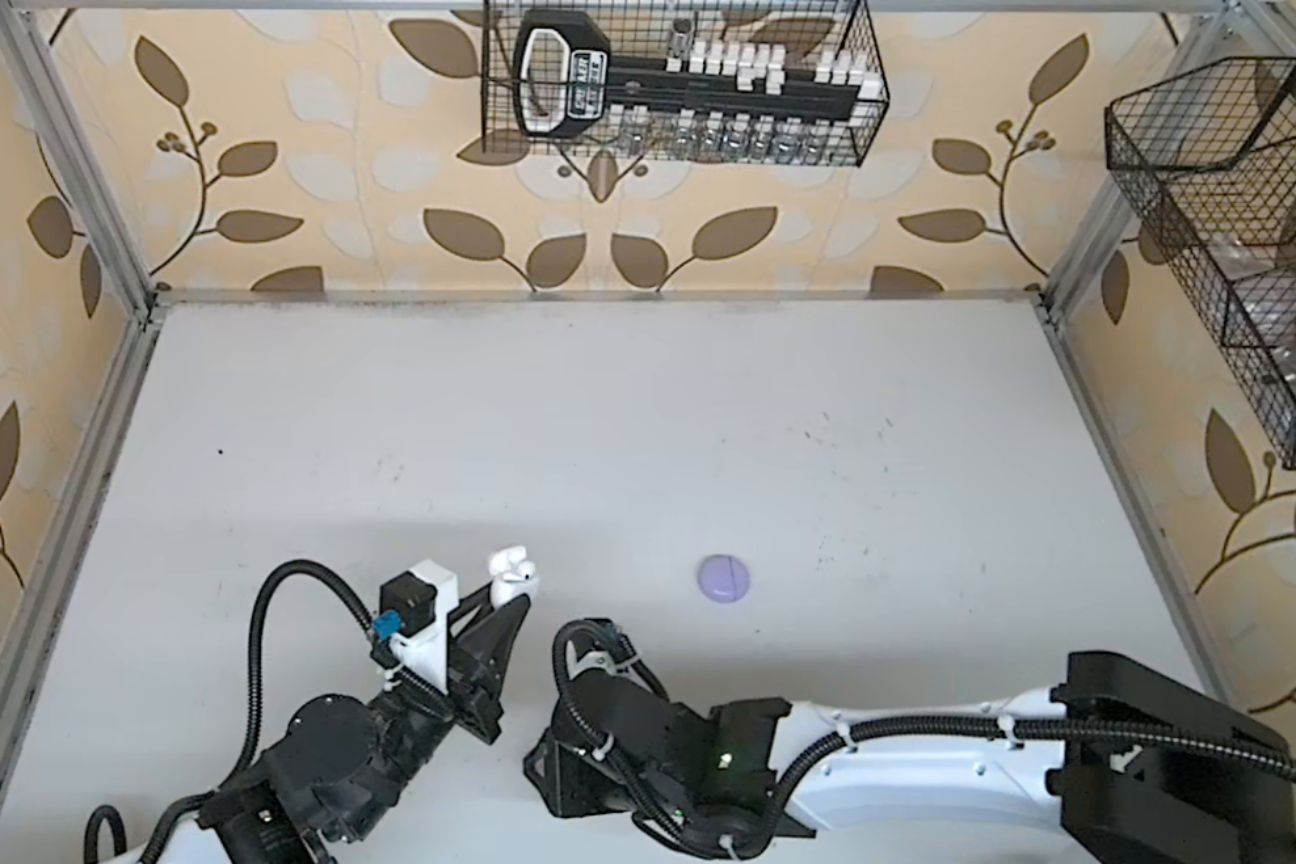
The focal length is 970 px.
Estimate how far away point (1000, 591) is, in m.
0.963
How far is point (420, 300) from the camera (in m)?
1.225
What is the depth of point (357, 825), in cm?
63.3
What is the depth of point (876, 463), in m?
1.069
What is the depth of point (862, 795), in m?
0.537
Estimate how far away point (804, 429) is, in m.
1.096
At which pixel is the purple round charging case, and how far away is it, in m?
(726, 578), 0.964 m
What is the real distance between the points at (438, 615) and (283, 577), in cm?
11.9
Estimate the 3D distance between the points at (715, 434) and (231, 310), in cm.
62.4
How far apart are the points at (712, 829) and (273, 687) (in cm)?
32.0
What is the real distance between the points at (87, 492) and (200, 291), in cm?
31.1
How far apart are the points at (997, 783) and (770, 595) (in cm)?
48.2
